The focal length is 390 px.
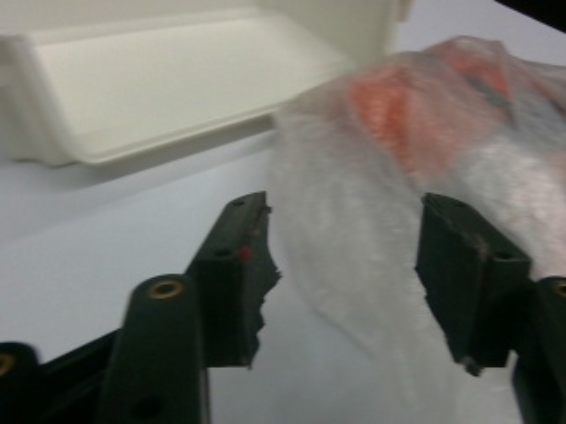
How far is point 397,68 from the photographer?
0.242 m

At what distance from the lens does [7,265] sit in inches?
7.10

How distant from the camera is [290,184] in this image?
0.738 ft

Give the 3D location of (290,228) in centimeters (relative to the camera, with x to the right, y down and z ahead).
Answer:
(0.5, 0.9, 20.5)

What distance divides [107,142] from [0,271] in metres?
0.097

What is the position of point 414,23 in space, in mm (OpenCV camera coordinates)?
(160, -229, 454)

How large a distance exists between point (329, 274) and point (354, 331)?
3.0 centimetres

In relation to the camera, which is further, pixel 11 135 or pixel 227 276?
pixel 11 135

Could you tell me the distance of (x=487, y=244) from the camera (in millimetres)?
75

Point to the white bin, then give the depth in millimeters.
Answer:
[147, 80], 298 millimeters

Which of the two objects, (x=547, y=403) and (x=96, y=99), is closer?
(x=547, y=403)

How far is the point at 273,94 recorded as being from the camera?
0.993 feet

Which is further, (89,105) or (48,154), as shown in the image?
(89,105)

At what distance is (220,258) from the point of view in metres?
0.077

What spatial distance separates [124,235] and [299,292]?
0.092m

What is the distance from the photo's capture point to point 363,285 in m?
0.184

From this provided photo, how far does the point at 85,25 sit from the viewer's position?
0.338m

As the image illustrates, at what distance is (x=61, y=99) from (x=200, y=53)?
0.120m
